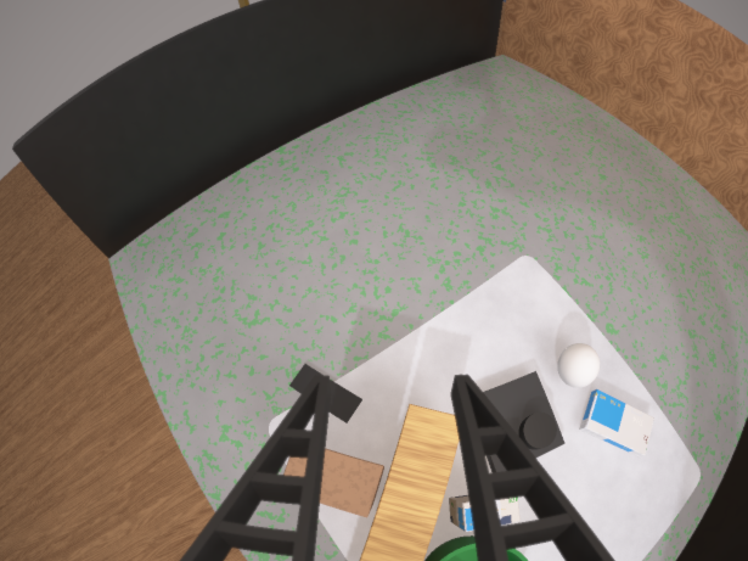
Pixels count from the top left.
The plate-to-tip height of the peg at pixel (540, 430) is 0.5 inches.
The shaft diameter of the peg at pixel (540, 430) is 1.3 inches.
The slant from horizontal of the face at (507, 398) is 0°.
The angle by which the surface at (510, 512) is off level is 0°.
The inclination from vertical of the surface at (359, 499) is 90°.
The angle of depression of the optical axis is 59°.
